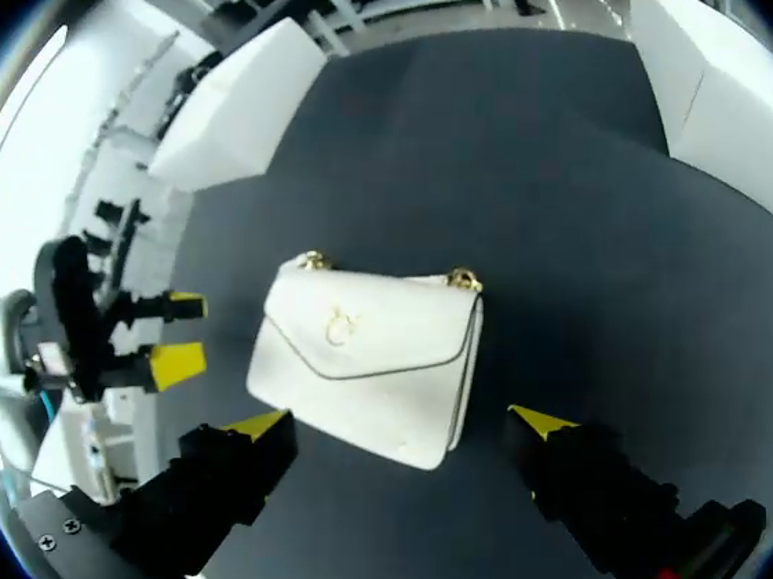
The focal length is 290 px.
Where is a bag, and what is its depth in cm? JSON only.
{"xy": [369, 356], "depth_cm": 21.3}
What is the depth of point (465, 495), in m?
0.216
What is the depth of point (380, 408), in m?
0.204
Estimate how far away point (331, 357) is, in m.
0.227
